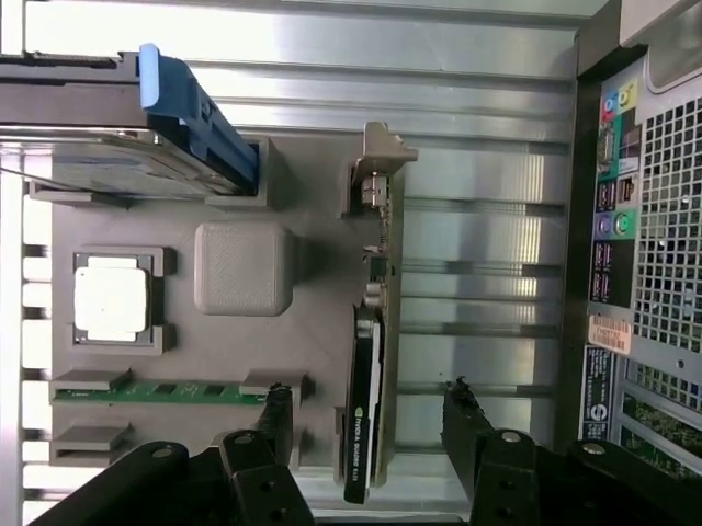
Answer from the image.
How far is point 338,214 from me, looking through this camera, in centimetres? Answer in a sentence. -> It's 27.0 centimeters away.
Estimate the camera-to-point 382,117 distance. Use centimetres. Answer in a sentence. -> I'd estimate 27.3 centimeters.
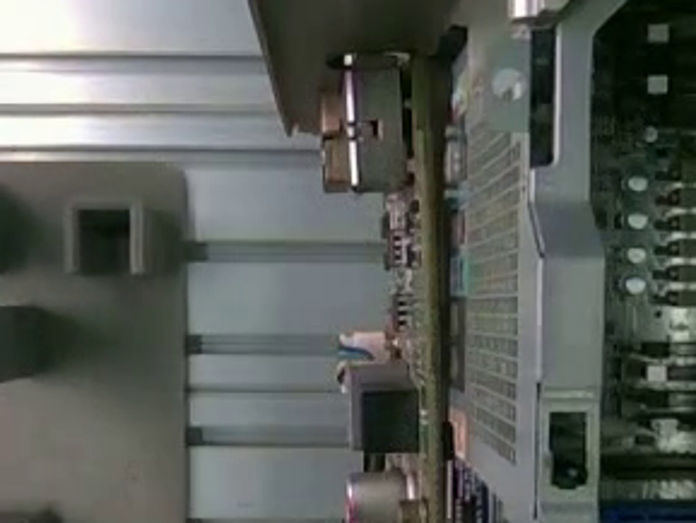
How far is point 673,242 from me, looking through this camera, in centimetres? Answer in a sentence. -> It's 39.7 centimeters away.
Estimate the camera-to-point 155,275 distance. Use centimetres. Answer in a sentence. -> I'd estimate 40.3 centimeters.
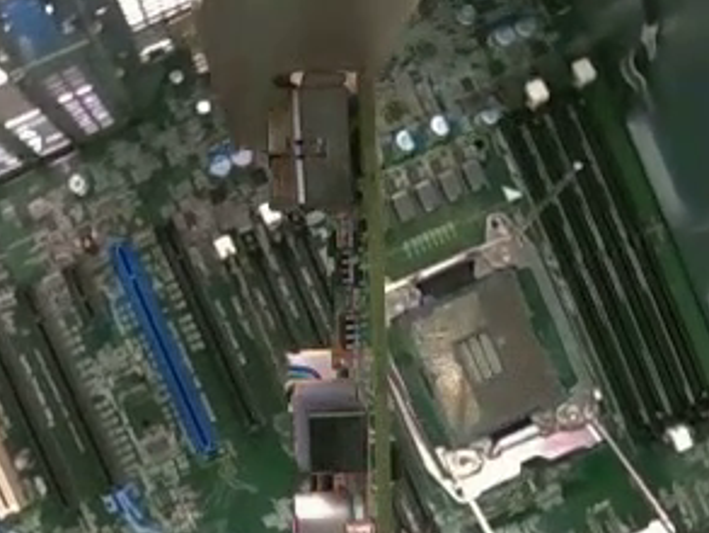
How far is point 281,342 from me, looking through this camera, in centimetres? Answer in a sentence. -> It's 38.4 centimeters away.
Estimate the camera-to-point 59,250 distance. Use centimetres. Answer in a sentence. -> I'd estimate 38.1 centimeters.
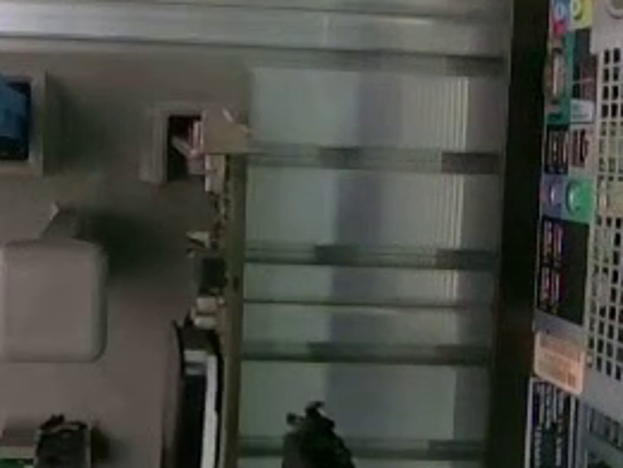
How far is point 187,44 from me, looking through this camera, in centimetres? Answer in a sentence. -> It's 37.2 centimeters away.
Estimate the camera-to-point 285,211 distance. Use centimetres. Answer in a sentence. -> I'd estimate 38.7 centimeters.
